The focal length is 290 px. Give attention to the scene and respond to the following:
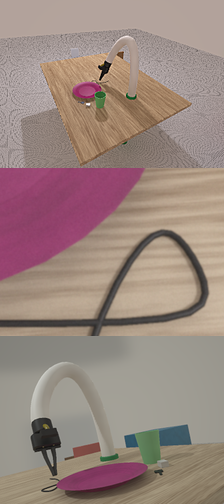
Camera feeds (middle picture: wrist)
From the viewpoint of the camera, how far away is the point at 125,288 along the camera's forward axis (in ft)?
0.508

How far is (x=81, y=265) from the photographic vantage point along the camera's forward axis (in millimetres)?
159

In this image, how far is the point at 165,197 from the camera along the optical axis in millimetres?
177

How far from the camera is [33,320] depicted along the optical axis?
143 millimetres

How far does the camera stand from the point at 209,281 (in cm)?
15.8

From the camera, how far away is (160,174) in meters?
0.183

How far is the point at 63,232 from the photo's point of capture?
0.470ft
